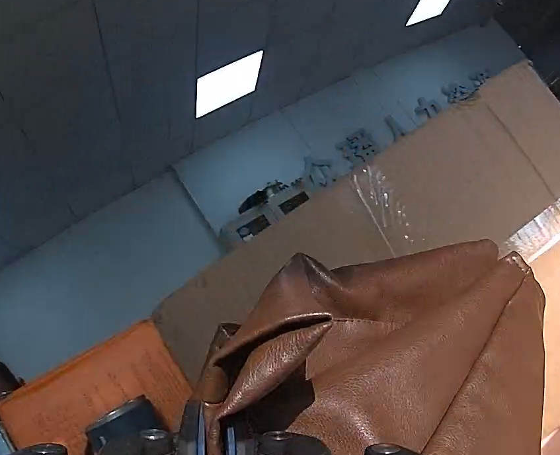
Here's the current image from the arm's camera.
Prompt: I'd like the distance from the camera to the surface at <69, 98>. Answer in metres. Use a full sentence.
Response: The camera depth at the surface at <69, 98> is 2.66m.

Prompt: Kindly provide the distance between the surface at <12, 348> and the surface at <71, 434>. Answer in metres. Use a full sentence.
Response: The estimated distance from the surface at <71, 434> to the surface at <12, 348> is 3.98m.

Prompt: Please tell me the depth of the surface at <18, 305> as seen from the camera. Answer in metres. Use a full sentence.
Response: The surface at <18, 305> sits 3.82m from the camera.

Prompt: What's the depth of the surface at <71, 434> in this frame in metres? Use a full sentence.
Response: The camera is separated from the surface at <71, 434> by 0.39m.

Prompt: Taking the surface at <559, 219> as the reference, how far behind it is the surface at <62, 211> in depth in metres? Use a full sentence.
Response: The extra depth of the surface at <62, 211> over the surface at <559, 219> is 3.47m.

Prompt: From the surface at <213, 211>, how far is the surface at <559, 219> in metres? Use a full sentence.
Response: distance from the surface at <213, 211> to the surface at <559, 219> is roughly 4.05m

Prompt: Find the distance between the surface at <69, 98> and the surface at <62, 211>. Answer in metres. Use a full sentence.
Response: The straight-line distance between the surface at <69, 98> and the surface at <62, 211> is 1.45m.

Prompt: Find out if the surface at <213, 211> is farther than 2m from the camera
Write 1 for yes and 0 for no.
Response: 1

